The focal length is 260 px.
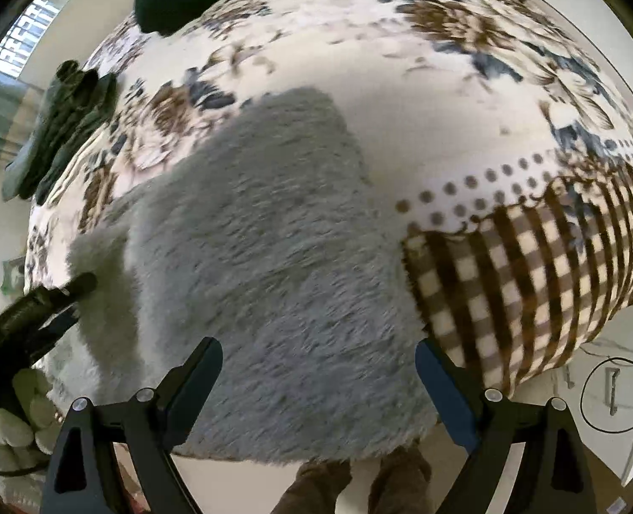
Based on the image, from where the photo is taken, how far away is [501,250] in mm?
177

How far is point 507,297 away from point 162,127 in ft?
1.630

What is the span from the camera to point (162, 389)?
67 mm

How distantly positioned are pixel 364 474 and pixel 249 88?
35.14 inches

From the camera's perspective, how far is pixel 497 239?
179 mm

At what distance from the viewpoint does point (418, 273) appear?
19.8 cm

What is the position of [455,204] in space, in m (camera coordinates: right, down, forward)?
(0.119, -0.046, 0.194)

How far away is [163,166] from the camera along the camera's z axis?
0.995ft

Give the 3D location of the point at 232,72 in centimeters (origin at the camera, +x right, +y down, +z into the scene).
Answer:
(-12.4, -27.4, 29.2)

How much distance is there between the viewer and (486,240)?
7.18 inches

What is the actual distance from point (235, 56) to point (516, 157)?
404mm

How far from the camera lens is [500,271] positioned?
17.5 centimetres

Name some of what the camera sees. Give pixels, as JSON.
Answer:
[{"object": "grey fleece pants", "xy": [260, 252]}]

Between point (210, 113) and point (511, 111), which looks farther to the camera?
point (210, 113)

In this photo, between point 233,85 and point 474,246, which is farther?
point 233,85

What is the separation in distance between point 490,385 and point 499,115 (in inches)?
10.47

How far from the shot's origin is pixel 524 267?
168 mm

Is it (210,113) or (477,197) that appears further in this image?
(210,113)
